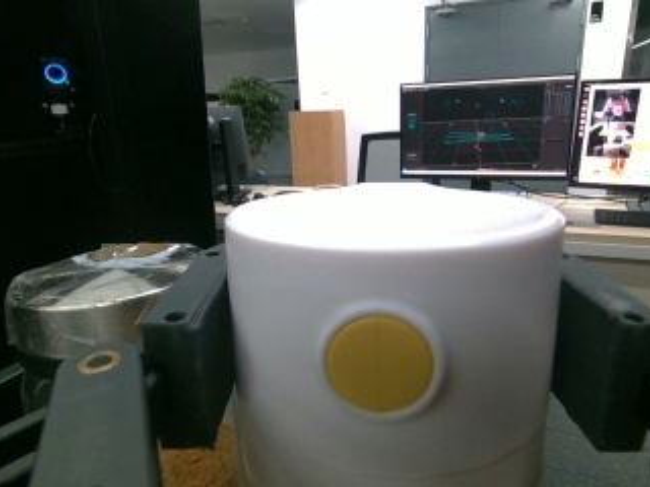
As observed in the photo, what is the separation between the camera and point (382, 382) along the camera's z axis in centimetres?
6.1

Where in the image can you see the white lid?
[395,218]

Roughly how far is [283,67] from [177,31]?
100.97 inches

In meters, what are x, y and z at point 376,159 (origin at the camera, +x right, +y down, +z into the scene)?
(0.271, -0.438, 2.294)

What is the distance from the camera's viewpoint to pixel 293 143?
3681 millimetres

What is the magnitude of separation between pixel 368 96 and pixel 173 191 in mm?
2258

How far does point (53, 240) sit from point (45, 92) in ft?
1.39

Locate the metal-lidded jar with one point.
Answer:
(90,289)

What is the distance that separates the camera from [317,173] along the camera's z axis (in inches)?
141.49

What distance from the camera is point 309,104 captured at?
3.63 m

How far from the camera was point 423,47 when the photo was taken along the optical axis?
3010 mm

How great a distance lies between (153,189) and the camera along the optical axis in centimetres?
144.9

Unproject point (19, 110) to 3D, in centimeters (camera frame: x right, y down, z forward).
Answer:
(-82.4, -35.9, 121.8)

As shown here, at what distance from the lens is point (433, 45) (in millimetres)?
2867

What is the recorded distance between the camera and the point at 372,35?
125.04 inches

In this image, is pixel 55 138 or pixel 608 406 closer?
pixel 608 406

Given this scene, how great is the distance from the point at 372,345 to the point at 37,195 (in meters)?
1.46

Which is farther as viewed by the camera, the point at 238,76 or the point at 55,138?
the point at 238,76

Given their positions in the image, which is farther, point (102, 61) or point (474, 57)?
point (474, 57)
